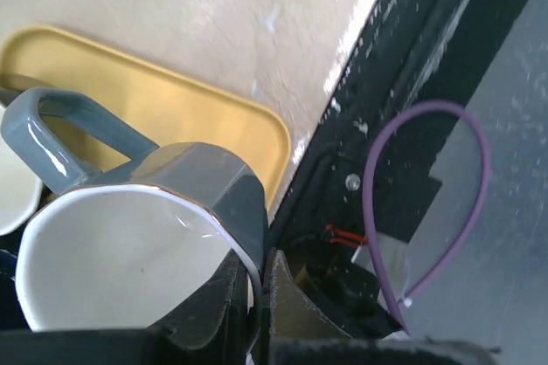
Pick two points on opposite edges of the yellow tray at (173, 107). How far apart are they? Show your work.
Actual size ≈ 21.9 cm
Opposite edges: (16, 32), (285, 167)
Size in pixels = sqrt((285 - 16)^2 + (167 - 32)^2) = 301 px
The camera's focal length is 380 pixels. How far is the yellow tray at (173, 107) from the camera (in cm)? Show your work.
Distance = focal length * actual size / size in pixels = 380 * 21.9 / 301 = 27.6 cm
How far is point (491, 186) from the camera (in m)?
0.346
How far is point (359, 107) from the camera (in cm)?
31.2
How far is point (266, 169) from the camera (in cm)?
31.8
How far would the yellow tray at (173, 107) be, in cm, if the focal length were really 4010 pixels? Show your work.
Distance = focal length * actual size / size in pixels = 4010 * 21.9 / 301 = 291.8 cm
